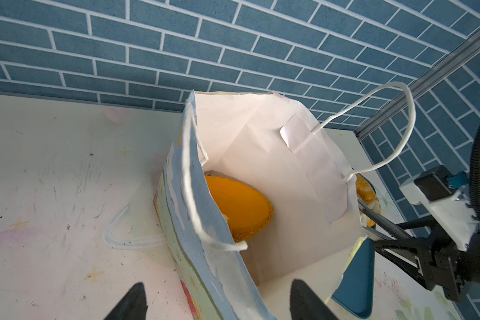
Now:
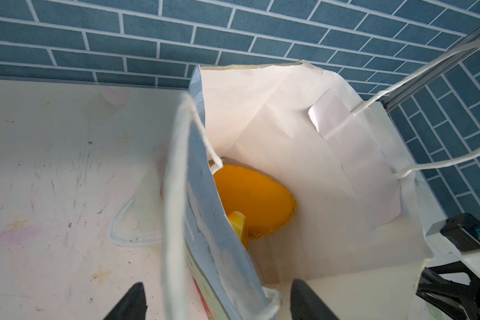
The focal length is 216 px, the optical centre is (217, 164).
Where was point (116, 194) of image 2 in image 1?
[112, 202]
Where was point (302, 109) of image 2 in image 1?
[275, 129]
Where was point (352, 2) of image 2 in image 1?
[320, 48]
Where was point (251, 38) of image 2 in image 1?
[238, 72]
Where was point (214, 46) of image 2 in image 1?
[206, 77]
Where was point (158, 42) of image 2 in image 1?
[158, 71]
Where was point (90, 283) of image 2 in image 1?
[84, 282]
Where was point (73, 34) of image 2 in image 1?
[84, 61]
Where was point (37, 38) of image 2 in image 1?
[53, 63]
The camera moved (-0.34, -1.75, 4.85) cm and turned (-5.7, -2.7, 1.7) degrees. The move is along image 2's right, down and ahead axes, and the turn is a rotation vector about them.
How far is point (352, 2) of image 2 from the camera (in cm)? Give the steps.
Same point in image 1: (320, 48)
Lens distortion: small, but non-square pixels can throw off triangulation
Depth ≈ 40.1 cm
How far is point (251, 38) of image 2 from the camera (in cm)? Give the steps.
Same point in image 1: (238, 72)
Lens distortion: small, but non-square pixels can throw off triangulation
Depth ≈ 42.4 cm
